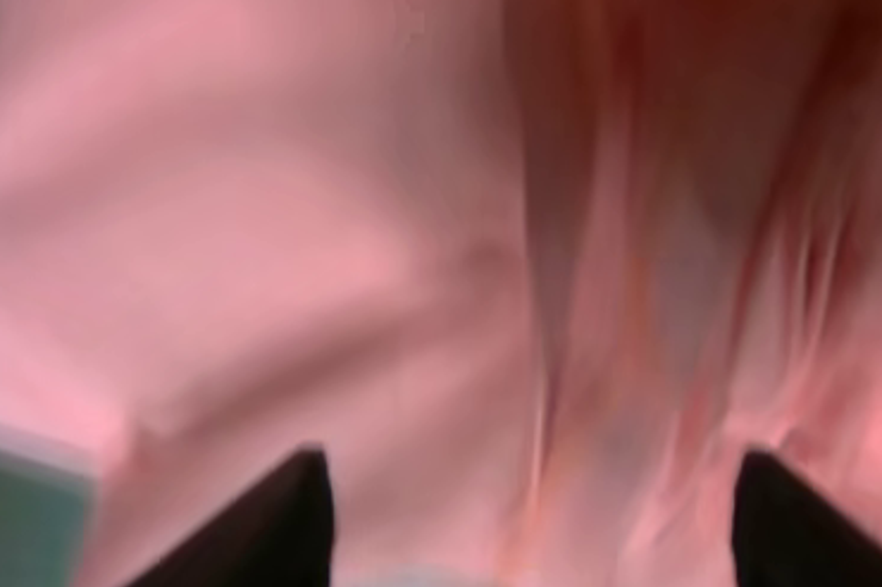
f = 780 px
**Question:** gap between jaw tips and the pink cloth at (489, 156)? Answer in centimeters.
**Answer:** 10.2 cm.

